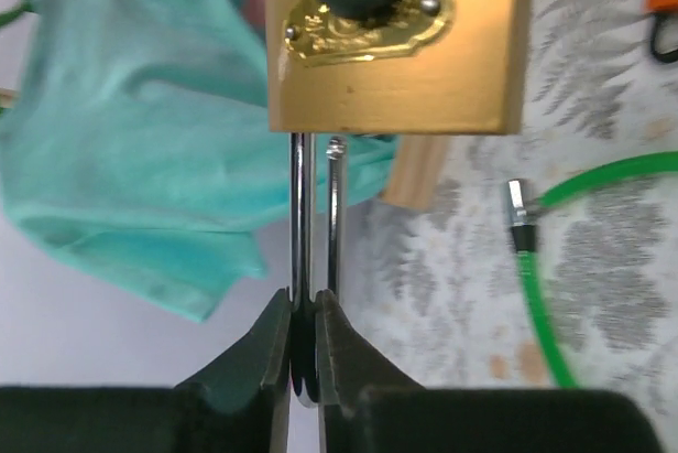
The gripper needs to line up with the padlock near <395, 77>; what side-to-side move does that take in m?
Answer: right by 0.017m
